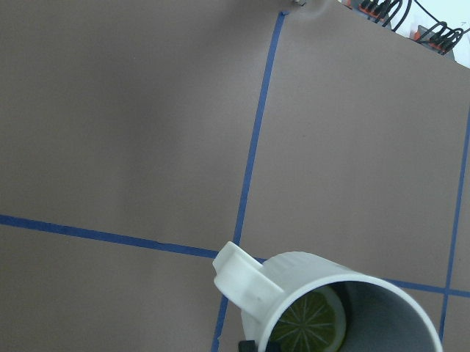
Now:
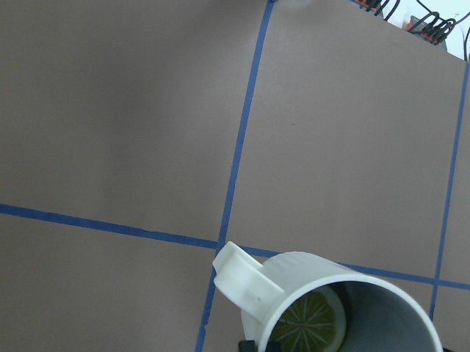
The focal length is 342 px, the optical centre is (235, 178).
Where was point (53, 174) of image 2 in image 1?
[70, 188]
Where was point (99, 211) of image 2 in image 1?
[114, 224]
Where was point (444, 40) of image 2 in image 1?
[452, 49]
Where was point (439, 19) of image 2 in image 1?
[447, 28]
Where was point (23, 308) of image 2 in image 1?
[40, 321]
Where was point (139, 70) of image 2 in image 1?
[153, 83]
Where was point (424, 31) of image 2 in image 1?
[431, 41]
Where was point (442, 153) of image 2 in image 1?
[451, 162]
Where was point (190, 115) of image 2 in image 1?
[203, 128]
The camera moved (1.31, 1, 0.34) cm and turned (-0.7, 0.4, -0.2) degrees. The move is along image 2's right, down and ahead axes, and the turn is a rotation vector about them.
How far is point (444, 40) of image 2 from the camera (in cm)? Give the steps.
Match in image 1: (452, 49)
Lens distortion: small
Without the rotation = (452, 49) rotated by (0.7, -0.4, 0.2) degrees = (450, 46)
Shift in x = 450 − 444 = 6 px, too small to triangulate
Estimated depth ≈ 68.5 cm
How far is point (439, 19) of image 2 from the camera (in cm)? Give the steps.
Match in image 1: (447, 28)
Lens distortion: small
Without the rotation = (447, 28) rotated by (0.7, -0.4, 0.2) degrees = (445, 24)
Shift in x = 445 − 439 = 6 px, too small to triangulate
Estimated depth ≈ 65.7 cm
